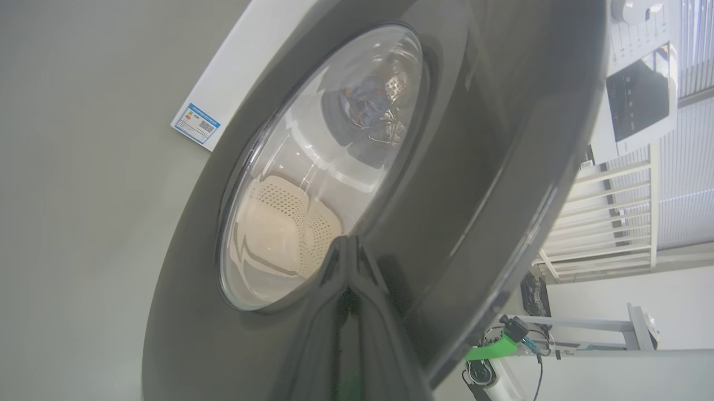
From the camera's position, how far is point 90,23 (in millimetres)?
529

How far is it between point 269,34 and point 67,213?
1.469ft

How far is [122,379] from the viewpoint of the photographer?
404 millimetres

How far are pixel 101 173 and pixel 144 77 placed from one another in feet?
0.81

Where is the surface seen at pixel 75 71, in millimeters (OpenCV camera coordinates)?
(-551, -242, 492)

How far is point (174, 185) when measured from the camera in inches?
22.35

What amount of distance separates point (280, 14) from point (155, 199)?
0.43 m

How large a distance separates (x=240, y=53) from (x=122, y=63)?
14.20 inches

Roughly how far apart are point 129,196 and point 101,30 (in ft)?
1.24

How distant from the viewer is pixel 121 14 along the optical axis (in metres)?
0.58

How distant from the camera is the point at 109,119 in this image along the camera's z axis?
1.685 ft

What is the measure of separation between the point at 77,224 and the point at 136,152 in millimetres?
169

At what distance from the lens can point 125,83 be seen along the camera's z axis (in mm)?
552

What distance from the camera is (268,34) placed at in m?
0.39

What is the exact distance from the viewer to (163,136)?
0.58 meters

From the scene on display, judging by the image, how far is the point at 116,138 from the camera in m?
0.51

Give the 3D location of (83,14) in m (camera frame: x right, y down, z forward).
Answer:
(-0.578, -0.383, 0.524)

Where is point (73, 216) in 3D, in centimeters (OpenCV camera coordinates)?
(-48.2, 3.6, 43.6)
